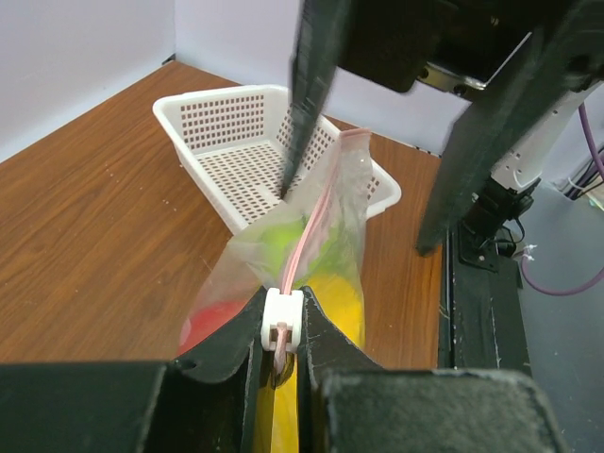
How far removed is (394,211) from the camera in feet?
2.262

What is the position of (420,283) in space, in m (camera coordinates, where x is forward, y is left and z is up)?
(0.582, -0.178, -0.086)

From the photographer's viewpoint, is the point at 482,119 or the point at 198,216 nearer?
the point at 482,119

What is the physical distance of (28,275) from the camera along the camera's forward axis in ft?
1.458

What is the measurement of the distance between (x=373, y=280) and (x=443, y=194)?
429 millimetres

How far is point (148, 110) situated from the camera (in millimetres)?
732

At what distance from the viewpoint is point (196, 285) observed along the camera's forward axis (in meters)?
0.488

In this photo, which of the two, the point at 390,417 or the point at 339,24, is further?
the point at 339,24

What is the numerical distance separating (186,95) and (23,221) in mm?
300

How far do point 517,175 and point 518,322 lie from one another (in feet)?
0.742

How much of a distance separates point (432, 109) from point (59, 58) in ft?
2.468

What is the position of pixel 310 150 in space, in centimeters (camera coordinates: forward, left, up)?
(68.1, -0.5, 14.6)

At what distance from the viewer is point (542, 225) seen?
0.761 meters

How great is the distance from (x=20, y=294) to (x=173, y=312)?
6.87 inches

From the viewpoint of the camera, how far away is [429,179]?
2.609 ft

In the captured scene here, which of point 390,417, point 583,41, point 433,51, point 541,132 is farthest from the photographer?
point 541,132

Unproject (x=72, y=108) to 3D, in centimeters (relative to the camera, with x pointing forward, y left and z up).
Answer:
(67.0, 43.5, 22.4)

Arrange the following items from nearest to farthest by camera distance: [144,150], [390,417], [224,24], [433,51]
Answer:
[390,417]
[433,51]
[144,150]
[224,24]

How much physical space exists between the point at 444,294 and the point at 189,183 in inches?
18.03

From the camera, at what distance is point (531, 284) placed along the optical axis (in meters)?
0.627

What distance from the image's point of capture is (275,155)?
0.717 meters

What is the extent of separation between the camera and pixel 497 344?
52.8 centimetres

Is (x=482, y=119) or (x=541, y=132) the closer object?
(x=482, y=119)
